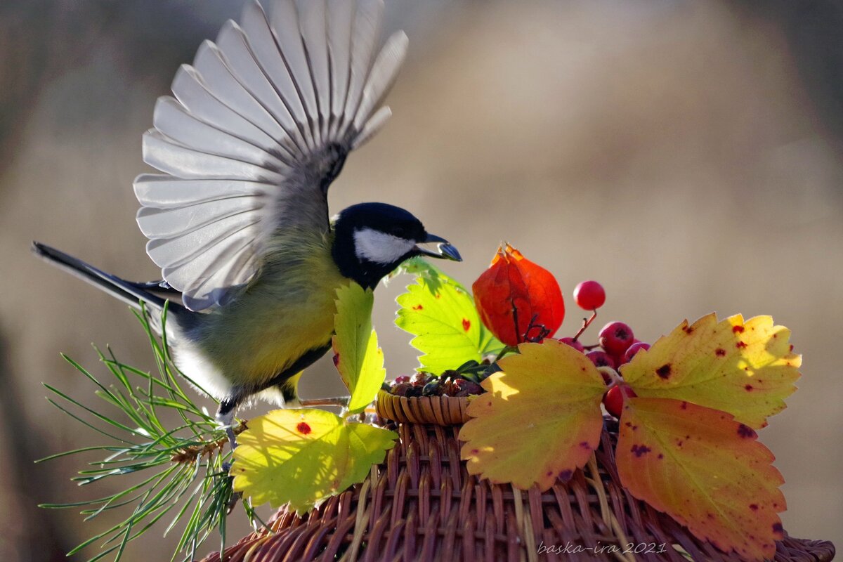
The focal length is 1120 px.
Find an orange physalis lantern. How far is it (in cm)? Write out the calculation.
Position in the image: (518, 298)
Opposite edges: (492, 260), (546, 335)
Apparent size = √((546 - 492)² + (335 - 260)²) = 92 px
Actual size ≈ 2.8 cm
Distance = focal length · actual size / apparent size = 1120 · 2.8 / 92 = 34.1 cm
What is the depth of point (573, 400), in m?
0.29
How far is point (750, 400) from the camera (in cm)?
29.4
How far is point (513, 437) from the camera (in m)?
0.28
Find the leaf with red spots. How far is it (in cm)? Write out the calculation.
Position in the image: (720, 367)
Opposite edges: (622, 367), (797, 368)
Apparent size = √((797 - 622)² + (368 - 367)²) = 175 px
Actual size ≈ 4.6 cm
Distance = focal length · actual size / apparent size = 1120 · 4.6 / 175 = 29.4 cm
